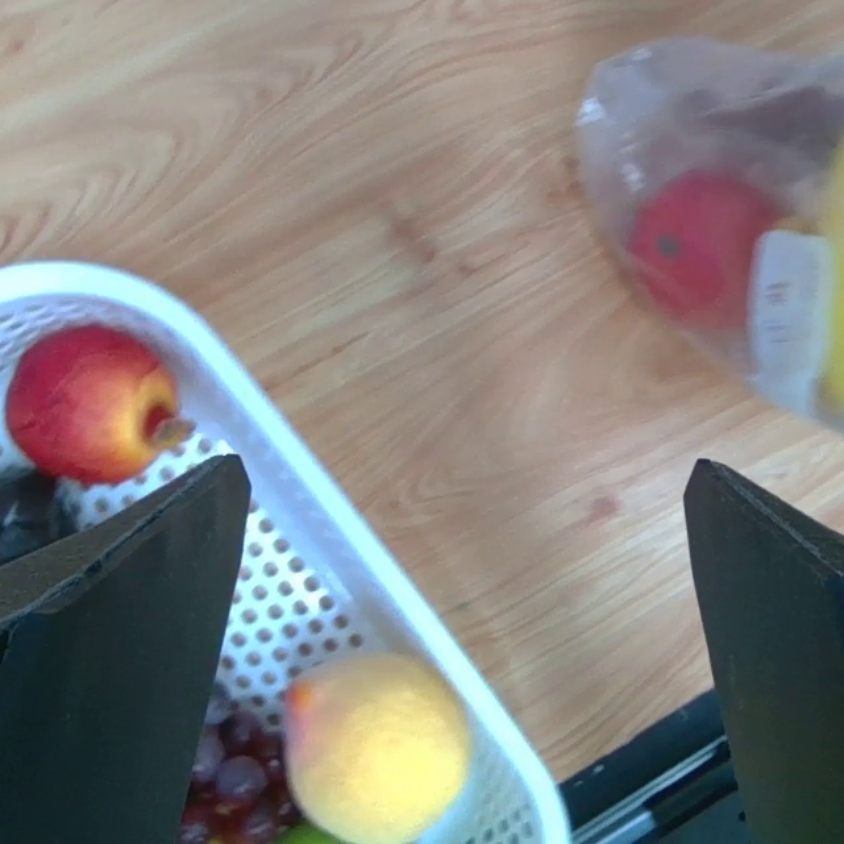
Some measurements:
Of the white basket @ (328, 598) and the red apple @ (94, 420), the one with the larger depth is the white basket.
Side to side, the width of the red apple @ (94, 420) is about 6 centimeters.
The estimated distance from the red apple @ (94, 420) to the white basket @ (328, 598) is 14 centimeters.
